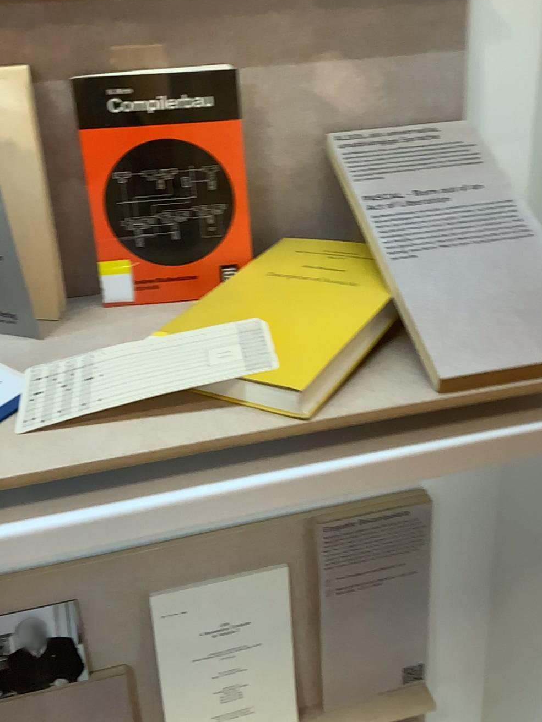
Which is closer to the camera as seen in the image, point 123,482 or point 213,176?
point 123,482

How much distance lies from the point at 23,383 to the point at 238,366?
6.4 inches

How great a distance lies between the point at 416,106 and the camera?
0.84 meters

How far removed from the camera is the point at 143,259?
0.80 meters

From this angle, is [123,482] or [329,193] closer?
[123,482]

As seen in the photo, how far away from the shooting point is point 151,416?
649mm

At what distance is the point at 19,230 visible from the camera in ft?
2.47

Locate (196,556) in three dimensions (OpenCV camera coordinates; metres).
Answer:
(-0.09, 0.24, 1.09)

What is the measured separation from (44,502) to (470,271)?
0.37 meters

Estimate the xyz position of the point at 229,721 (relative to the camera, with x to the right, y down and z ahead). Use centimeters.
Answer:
(-5, 46, 117)

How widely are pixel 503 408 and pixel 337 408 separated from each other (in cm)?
14

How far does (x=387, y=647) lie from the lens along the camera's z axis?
1202 mm

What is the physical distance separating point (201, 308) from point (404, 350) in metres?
0.18

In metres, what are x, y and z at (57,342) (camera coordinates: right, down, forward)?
(-0.18, -0.02, 0.76)

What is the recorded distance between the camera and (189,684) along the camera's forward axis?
1143 mm

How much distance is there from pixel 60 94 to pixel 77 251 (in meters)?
0.14

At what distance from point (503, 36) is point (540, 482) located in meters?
0.51

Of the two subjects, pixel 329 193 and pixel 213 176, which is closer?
pixel 213 176

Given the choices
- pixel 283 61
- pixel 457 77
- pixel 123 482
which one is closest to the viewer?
pixel 123 482

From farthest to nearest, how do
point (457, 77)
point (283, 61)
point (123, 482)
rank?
1. point (457, 77)
2. point (283, 61)
3. point (123, 482)

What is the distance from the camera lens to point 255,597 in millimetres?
1111

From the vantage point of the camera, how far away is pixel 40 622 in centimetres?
106

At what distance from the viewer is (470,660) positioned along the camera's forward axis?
1.31m
